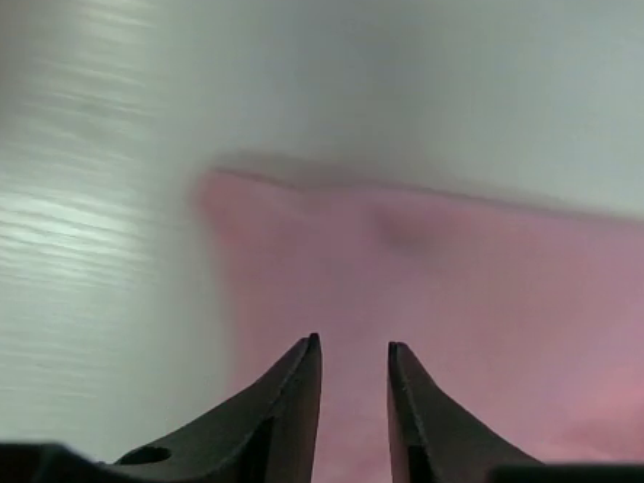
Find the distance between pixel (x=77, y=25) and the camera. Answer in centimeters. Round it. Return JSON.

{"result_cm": 18}

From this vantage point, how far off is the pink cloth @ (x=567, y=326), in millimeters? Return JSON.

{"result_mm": 246}

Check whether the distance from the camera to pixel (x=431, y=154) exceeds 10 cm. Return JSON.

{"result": true}

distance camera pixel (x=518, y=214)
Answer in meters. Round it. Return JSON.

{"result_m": 0.22}

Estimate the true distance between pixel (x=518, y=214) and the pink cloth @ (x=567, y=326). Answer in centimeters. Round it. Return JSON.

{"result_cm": 6}

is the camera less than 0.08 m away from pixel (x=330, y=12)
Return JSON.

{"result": false}

